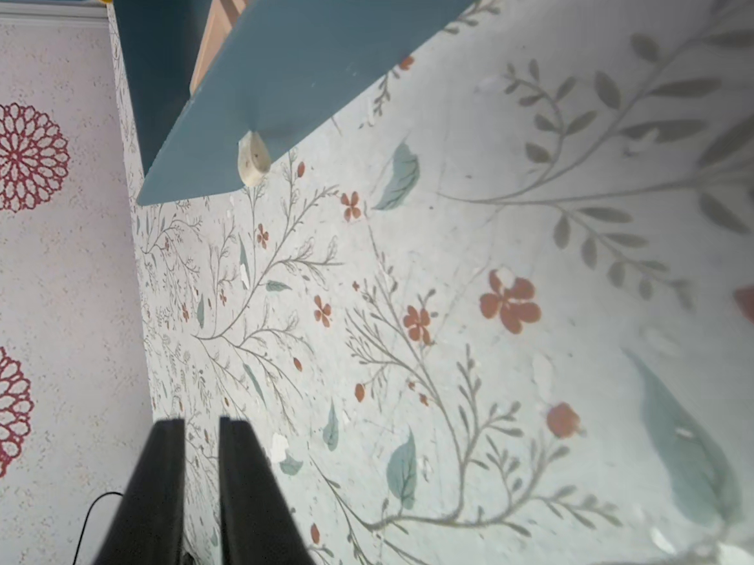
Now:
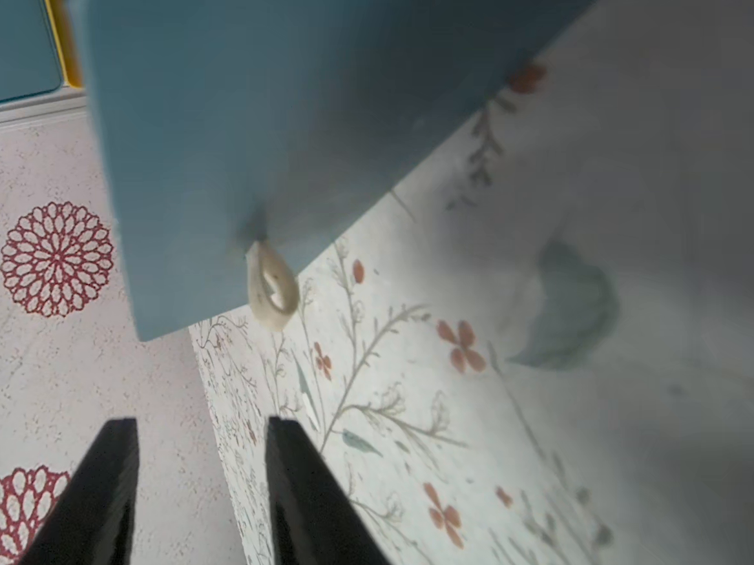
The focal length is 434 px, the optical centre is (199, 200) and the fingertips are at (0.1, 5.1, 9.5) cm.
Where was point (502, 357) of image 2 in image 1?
[369, 207]
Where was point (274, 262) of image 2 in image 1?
[258, 146]
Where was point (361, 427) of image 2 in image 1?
[281, 274]
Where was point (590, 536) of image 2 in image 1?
[389, 289]
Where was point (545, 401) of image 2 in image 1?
[383, 227]
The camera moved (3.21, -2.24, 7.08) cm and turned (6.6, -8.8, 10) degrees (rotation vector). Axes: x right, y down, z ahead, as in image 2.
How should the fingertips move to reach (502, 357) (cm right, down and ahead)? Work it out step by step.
In image 1: (369, 207)
Lens distortion: small, but non-square pixels can throw off triangulation
Estimated depth: about 9.0 cm
Right of the camera: about 6.3 cm
Down from the camera: about 3.1 cm
Offset = (right, down, depth) - fingertips = (6.3, 3.1, 9.0) - (0.1, 5.1, 9.5) = (6.2, -2.0, -0.5) cm
Between the fingers? no
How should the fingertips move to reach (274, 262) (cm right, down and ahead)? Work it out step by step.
In image 1: (258, 146)
Lens distortion: small, but non-square pixels can throw off triangulation
Estimated depth: about 10.7 cm
Right of the camera = (x - centre x) * depth / focal length = (274 - 199) * 10.7 / 434 = 1.8 cm
Down from the camera = (y - centre y) * depth / focal length = (262 - 200) * 10.7 / 434 = 1.5 cm
Offset = (right, down, depth) - fingertips = (1.8, 1.5, 10.7) - (0.1, 5.1, 9.5) = (1.7, -3.6, 1.2) cm
Between the fingers? no
